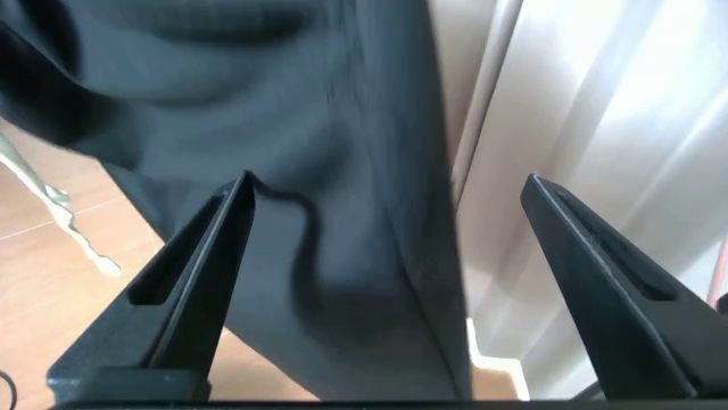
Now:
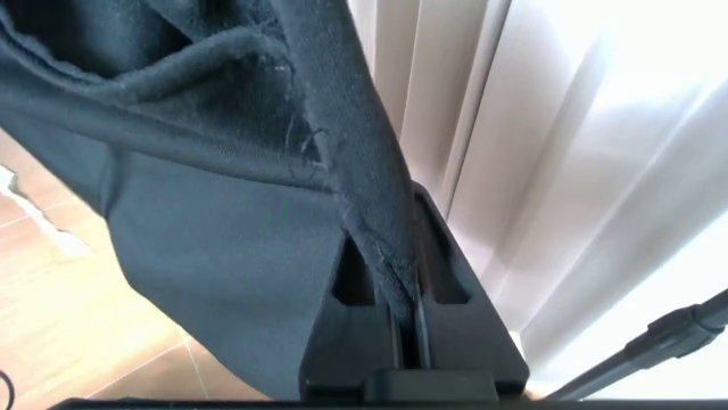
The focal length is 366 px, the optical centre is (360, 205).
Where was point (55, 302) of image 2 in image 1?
[65, 308]
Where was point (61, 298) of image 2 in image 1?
[72, 305]
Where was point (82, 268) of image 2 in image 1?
[94, 276]
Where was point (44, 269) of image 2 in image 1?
[58, 275]
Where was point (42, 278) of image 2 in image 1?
[55, 284]
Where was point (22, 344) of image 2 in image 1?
[30, 347]
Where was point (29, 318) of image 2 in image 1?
[39, 322]
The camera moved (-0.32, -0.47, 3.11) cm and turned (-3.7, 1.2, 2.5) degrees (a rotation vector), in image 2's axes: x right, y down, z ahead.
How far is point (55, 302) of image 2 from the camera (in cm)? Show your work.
Same point in image 1: (65, 308)
Lens distortion: small
Without the rotation = (65, 308) rotated by (3.7, -1.2, -2.5) degrees = (62, 297)
Shift in x = 62 − 55 = 7 px, too small to triangulate
Estimated depth ≈ 108.7 cm
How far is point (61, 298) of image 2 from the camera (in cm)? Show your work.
Same point in image 1: (72, 305)
Lens distortion: small
Without the rotation = (72, 305) rotated by (3.7, -1.2, -2.5) degrees = (68, 294)
Shift in x = 68 − 61 = 7 px, too small to triangulate
Estimated depth ≈ 109.5 cm
